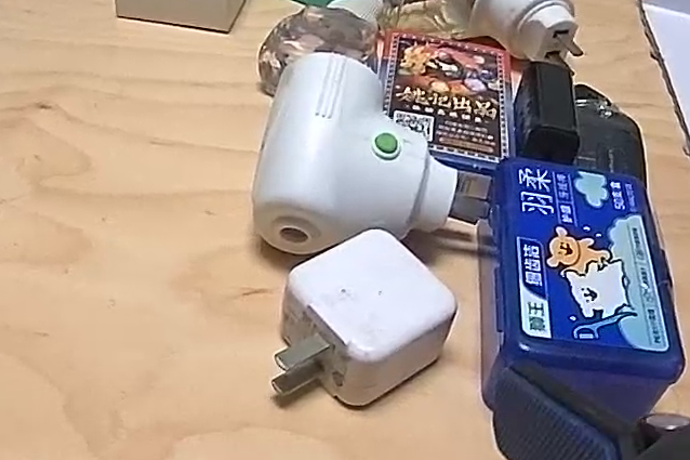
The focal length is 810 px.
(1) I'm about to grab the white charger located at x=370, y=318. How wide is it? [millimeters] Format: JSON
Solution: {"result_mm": 50}
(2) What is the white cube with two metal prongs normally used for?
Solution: It is normally plugged into a wall outlet to charge electronic devices.
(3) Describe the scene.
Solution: Several small items are clustered on a light wooden surface. They include white plug-in devices, a blue plastic box with cartoon bears on it, a colorful printed card or pack, and some black items. A dark object, probably part of the gripper, shows at the bottom right.
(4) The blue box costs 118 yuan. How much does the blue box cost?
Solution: The blue box costs 118 yuan.
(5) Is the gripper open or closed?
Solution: It's not possible to tell, because only a dark part shows at the bottom right corner.
